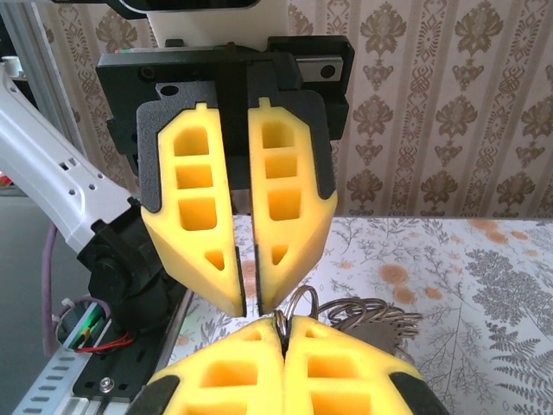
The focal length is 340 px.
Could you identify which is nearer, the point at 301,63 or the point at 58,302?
the point at 301,63

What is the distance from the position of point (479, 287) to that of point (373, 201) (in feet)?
0.88

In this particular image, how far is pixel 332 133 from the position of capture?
155mm

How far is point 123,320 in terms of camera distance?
1.208 ft

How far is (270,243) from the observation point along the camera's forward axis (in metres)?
0.10

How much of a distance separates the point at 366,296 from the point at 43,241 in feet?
1.72

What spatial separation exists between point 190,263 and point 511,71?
63.4 centimetres

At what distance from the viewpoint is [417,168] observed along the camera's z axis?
63.0 cm

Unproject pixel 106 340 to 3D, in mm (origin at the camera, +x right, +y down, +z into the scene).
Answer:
(-195, 150, 378)

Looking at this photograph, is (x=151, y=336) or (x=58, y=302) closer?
(x=151, y=336)

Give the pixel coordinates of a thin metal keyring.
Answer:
[298,298]

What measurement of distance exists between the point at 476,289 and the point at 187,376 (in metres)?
0.48

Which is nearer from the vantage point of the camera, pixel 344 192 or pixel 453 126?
pixel 453 126

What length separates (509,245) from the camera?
0.52 m

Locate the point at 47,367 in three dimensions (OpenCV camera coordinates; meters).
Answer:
(-0.250, 0.173, 0.360)

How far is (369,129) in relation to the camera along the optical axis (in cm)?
59.8

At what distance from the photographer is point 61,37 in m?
0.54

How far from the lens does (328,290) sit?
0.45 metres
